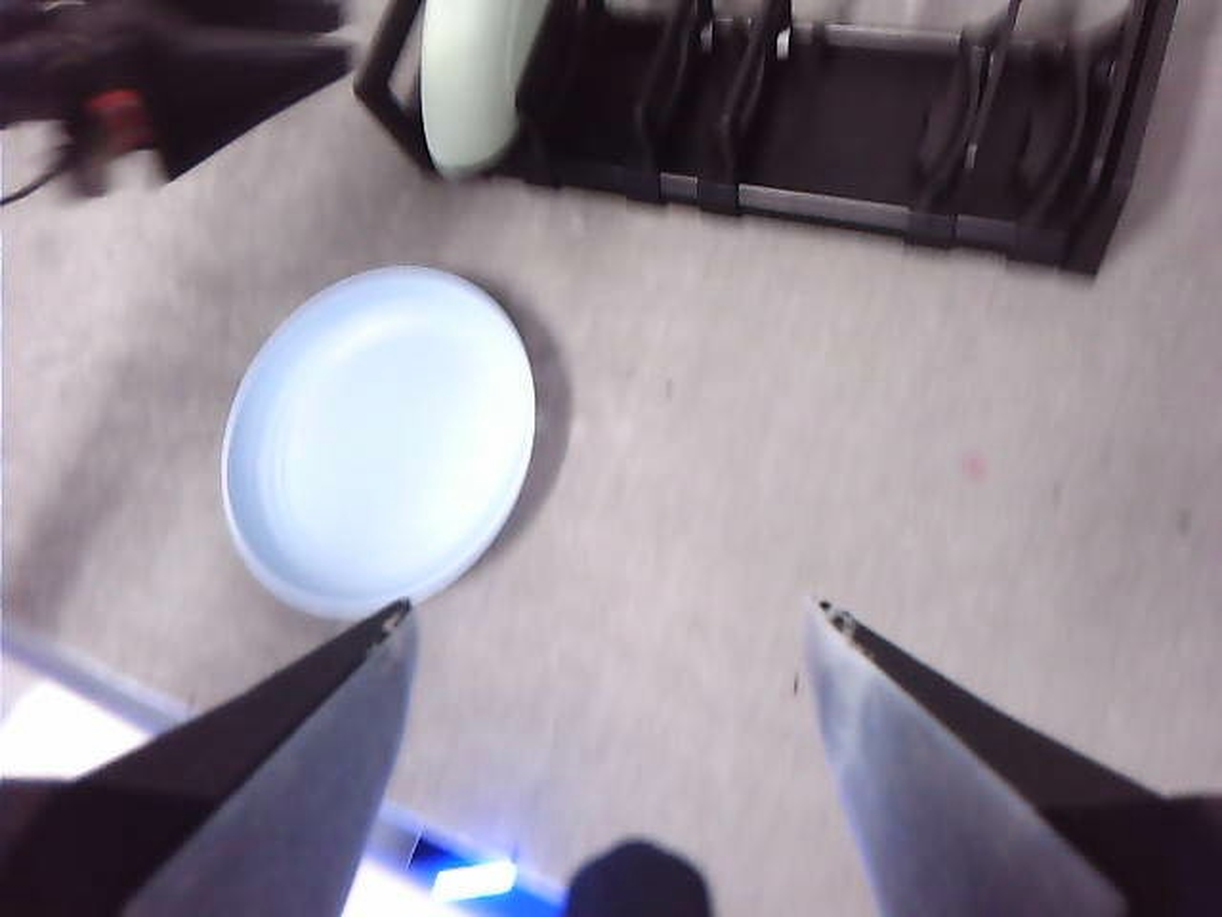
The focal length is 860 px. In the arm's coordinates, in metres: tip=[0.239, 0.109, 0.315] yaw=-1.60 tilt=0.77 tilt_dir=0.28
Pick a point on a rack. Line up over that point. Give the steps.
Rack: pixel (982, 138)
Spot straight below the gripper: (795, 724)
Gap right in the image ≈ 0.115 m
Gap up in the image ≈ 0.288 m
Image right, in the arm's axes = (cos(yaw), sin(yaw)) = (cos(-1.60), sin(-1.60)) = (-0.029, -1.000)
Image up, in the arm's axes = (-sin(yaw), cos(yaw)) = (1.000, -0.029)
Move = gap right × image right + gap up × image up = 0.115 × (-0.029, -1.000) + 0.288 × (1.000, -0.029) = (0.285, -0.123) m
Target = tip + move = (0.239, 0.109) + (0.285, -0.123) = (0.524, -0.014) m
Distance to move = √(0.285² + (-0.123)²) = 0.310 m
Lined up to begin with (within 0.02 m)? 0.310 ≥ 0.02, so no
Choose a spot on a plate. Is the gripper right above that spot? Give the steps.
Plate: pixel (379, 434)
Spot straight below the gripper: (795, 724)
Gap right in the image ≈ -0.235 m
Gap up in the image ≈ 0.166 m
Image right, in the arm's axes = (cos(yaw), sin(yaw)) = (cos(-1.60), sin(-1.60)) = (-0.029, -1.000)
Image up, in the arm's axes = (-sin(yaw), cos(yaw)) = (1.000, -0.029)
Move = gap right × image right + gap up × image up = -0.235 × (-0.029, -1.000) + 0.166 × (1.000, -0.029) = (0.173, 0.230) m
Target = tip + move = (0.239, 0.109) + (0.173, 0.230) = (0.412, 0.339) m
Distance to move = √(0.173² + 0.230²) = 0.288 m
Lined up (within 0.02 m)? 0.288 ≥ 0.02, so no
